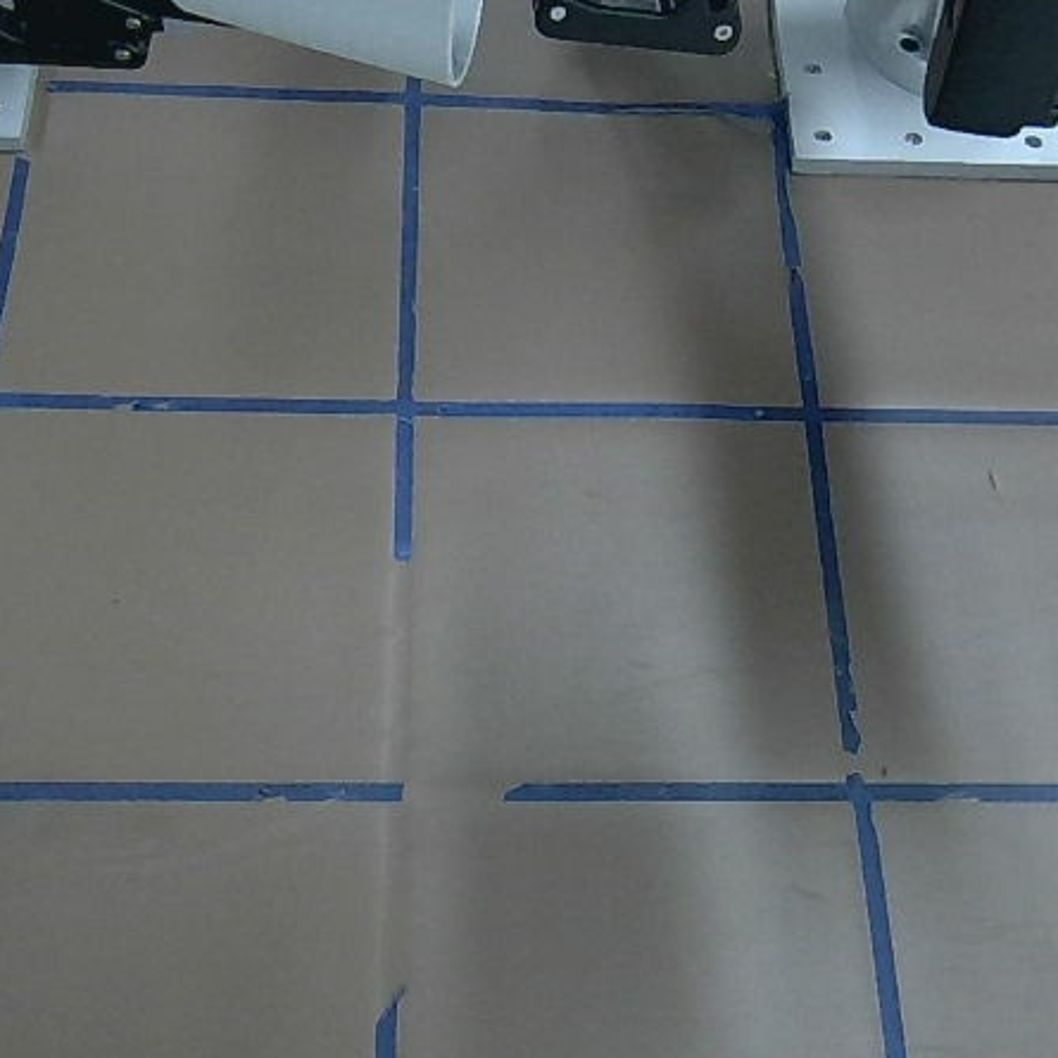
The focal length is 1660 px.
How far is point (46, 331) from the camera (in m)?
0.988
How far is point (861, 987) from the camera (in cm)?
81.2
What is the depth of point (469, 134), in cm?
108.1
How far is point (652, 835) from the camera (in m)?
0.846
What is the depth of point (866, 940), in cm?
82.6
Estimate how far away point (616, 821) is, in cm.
84.9
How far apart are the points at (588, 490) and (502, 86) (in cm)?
31.7
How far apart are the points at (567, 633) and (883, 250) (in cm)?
34.0
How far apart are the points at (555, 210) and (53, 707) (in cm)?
43.6
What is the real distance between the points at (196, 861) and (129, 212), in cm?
42.7
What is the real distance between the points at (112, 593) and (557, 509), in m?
0.250
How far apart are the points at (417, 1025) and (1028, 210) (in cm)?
64.5
